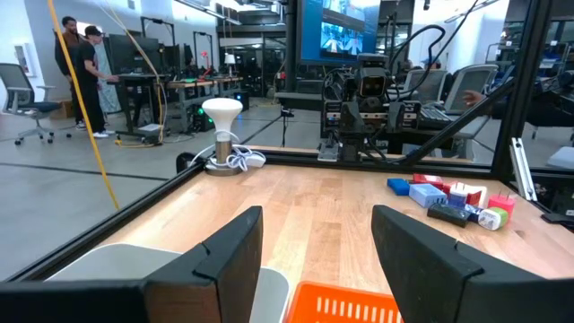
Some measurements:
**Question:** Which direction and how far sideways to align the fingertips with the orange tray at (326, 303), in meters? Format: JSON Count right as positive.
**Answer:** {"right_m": 0.022}

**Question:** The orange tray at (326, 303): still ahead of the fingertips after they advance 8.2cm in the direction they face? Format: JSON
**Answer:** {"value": true}

